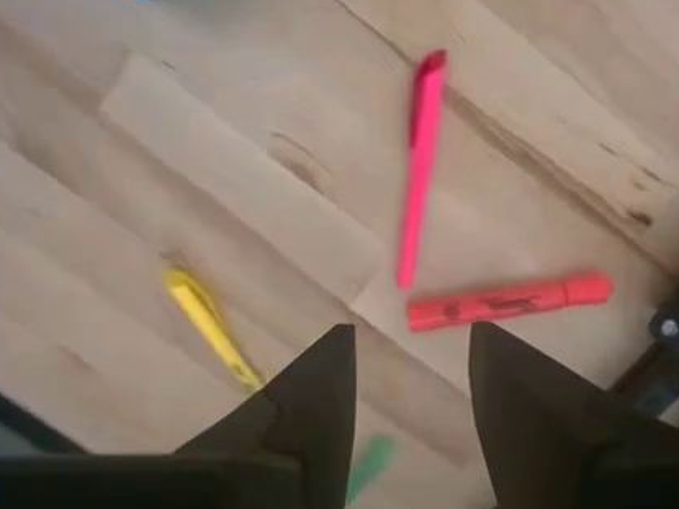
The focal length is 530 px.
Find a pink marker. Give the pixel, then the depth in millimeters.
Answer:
[418, 169], 310 millimeters

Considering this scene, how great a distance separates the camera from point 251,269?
0.333 metres

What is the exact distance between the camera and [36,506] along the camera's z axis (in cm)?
3.6

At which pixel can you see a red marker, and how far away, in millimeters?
(511, 301), 307 millimeters

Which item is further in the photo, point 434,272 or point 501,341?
point 434,272

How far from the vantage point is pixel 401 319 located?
0.332m

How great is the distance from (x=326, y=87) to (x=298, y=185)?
2.32 inches

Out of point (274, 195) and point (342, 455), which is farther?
point (274, 195)

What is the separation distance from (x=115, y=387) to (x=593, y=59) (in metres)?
0.359

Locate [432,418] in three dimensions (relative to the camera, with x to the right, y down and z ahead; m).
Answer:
(0.062, 0.107, 0.345)

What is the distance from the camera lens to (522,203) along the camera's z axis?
31.1 centimetres

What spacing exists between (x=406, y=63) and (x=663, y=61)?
0.473ft

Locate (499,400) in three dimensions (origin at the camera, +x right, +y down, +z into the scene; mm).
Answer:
(27, 24, 87)

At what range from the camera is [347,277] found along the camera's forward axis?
0.329m

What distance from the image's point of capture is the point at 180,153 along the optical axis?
1.052ft

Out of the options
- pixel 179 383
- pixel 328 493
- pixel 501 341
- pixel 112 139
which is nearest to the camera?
pixel 328 493

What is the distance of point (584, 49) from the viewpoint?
289 millimetres

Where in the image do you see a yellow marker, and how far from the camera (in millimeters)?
(210, 324), 334 millimeters

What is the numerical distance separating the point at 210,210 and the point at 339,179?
81 mm

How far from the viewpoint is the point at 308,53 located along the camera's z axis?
30.1 centimetres
